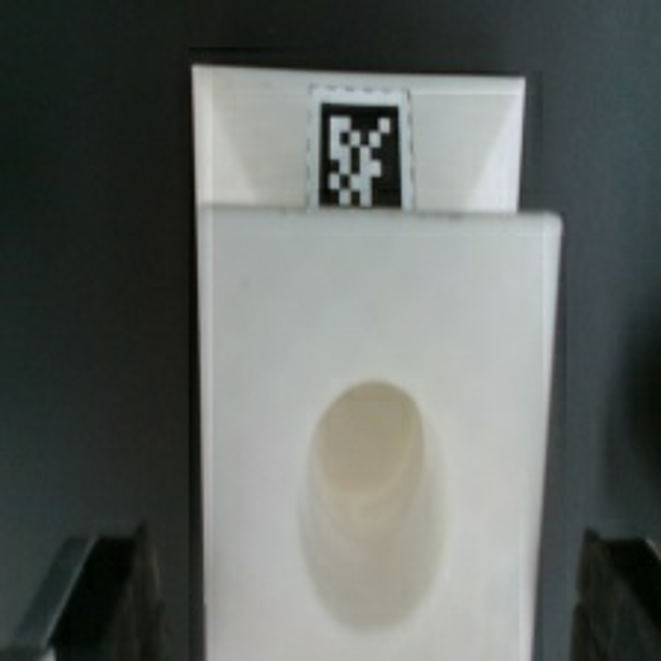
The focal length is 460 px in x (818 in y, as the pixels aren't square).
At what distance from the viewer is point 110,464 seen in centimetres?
14.3

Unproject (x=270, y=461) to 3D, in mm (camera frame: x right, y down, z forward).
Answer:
(-11, 13, 76)

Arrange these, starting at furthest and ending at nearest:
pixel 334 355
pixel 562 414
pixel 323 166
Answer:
pixel 562 414 > pixel 323 166 > pixel 334 355

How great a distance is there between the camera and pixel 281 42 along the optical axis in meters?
0.130

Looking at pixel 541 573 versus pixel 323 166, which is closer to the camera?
pixel 323 166

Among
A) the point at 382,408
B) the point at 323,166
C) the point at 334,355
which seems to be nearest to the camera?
the point at 334,355

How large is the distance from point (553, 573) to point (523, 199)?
0.228 feet

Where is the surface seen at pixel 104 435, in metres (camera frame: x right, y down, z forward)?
(-0.070, 0.019, 0.142)

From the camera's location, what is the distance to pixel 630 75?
5.25 inches

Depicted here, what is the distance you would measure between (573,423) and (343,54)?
9.5 centimetres

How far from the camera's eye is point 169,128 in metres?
0.132

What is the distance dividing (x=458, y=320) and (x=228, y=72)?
0.078m

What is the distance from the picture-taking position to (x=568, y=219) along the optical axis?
0.138 metres

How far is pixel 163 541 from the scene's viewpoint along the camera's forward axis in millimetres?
146

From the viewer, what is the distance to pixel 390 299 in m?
0.074

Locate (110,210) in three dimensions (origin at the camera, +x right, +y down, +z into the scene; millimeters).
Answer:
(-64, -18, 134)

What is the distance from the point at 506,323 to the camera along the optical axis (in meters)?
0.075

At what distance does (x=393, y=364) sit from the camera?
75 mm

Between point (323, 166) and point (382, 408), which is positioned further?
point (323, 166)

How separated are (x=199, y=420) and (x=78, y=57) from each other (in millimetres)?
66

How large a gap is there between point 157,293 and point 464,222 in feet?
0.317

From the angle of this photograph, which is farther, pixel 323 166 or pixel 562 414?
pixel 562 414

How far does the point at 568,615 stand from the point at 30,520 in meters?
0.171
